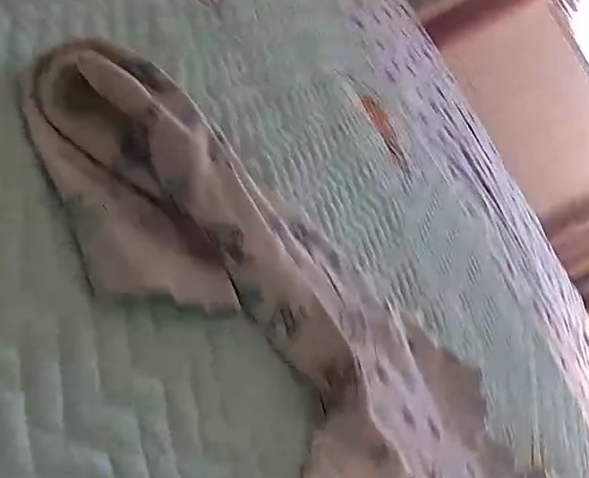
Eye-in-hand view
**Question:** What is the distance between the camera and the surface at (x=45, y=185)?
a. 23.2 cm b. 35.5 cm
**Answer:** a

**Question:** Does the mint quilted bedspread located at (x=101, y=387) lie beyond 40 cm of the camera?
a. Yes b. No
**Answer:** b

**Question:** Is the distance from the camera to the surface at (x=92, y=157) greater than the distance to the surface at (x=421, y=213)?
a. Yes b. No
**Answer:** b

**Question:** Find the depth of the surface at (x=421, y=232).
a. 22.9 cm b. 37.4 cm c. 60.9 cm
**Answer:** c

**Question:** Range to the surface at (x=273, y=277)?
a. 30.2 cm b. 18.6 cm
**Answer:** a

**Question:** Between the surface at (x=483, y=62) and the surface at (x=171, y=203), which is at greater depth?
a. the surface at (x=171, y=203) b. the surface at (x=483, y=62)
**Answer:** b

